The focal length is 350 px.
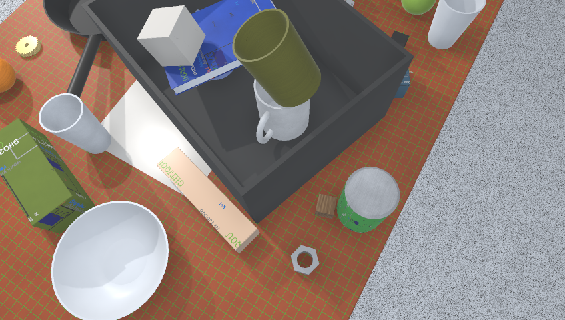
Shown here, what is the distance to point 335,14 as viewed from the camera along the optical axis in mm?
547

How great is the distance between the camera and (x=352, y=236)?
0.56 meters

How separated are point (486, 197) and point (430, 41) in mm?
881

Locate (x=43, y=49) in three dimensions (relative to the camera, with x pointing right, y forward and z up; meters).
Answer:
(-0.492, 0.724, 0.228)

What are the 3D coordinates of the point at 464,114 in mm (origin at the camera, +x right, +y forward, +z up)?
(753, 1458, 189)

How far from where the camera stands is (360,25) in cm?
51.5

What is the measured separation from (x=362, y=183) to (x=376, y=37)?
212 millimetres

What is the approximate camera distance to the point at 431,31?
67.2 cm

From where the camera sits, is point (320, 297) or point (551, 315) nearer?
point (320, 297)

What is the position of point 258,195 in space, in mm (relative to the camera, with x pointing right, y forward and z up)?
(-31, 462, -47)

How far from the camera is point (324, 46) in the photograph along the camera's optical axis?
63.5 cm

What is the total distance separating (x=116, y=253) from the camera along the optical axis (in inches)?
22.12

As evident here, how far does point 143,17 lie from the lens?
0.62 metres

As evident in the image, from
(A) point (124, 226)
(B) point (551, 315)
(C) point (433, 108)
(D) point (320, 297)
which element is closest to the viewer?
(D) point (320, 297)

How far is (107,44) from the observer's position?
28.42 inches

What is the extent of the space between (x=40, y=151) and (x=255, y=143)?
0.34 m

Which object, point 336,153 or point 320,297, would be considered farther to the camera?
point 336,153

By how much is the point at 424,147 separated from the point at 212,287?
0.42m

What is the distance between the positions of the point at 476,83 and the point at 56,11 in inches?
59.80

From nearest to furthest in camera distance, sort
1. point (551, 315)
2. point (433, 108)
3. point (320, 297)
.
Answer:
point (320, 297)
point (433, 108)
point (551, 315)

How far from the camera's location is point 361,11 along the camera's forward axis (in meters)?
0.73

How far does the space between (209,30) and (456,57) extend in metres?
0.47

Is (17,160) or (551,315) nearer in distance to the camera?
(17,160)
